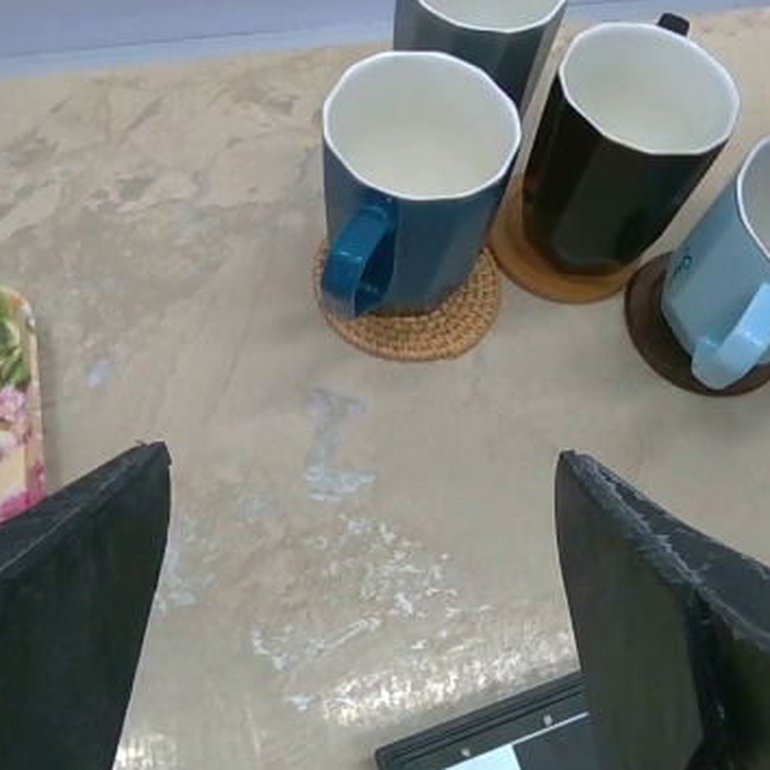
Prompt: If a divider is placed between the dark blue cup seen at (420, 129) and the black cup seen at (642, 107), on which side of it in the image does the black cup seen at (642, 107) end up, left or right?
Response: right

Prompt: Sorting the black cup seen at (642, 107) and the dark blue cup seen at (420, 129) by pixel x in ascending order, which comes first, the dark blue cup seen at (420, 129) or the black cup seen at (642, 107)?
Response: the dark blue cup

